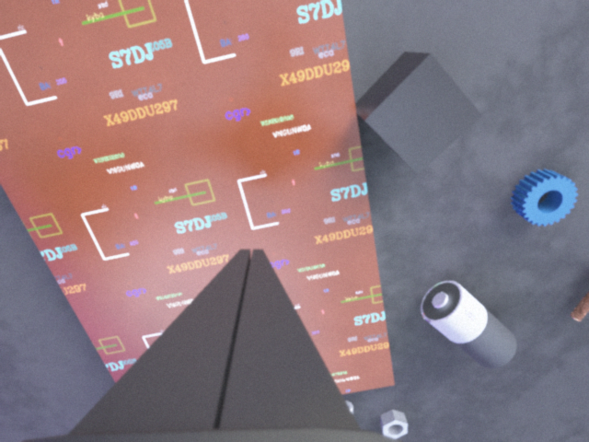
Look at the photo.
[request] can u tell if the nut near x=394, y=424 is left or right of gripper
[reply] My answer: right.
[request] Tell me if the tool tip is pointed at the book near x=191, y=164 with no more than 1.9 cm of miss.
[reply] No
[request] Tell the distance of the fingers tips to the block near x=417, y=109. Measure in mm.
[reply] About 82 mm.
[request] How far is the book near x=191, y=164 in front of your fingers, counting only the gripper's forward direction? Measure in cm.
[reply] 4 cm more.
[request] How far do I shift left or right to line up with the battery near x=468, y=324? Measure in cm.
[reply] Estimate: 11 cm right.
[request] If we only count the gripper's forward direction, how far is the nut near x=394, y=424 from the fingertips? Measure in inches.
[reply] About 2 in along the axis.
